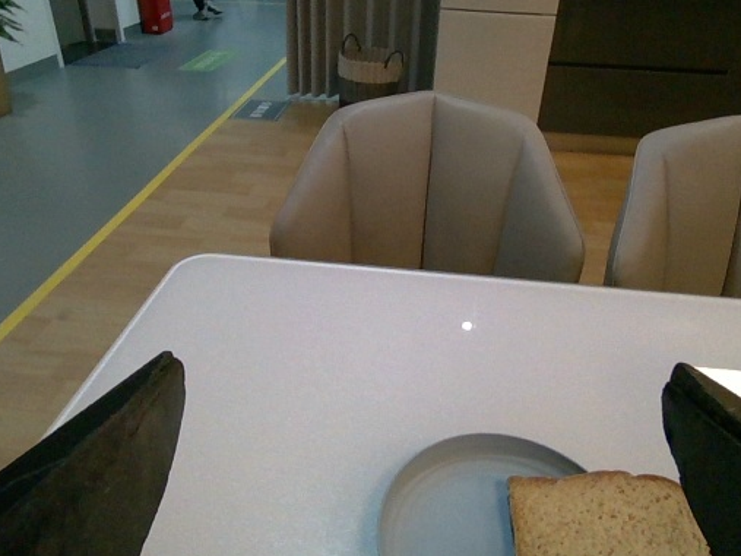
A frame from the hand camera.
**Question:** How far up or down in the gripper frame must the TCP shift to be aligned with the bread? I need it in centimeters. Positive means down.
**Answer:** 32.4

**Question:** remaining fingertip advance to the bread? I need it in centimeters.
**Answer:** 19.2

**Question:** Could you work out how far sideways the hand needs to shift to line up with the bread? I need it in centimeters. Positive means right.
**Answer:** 17.0

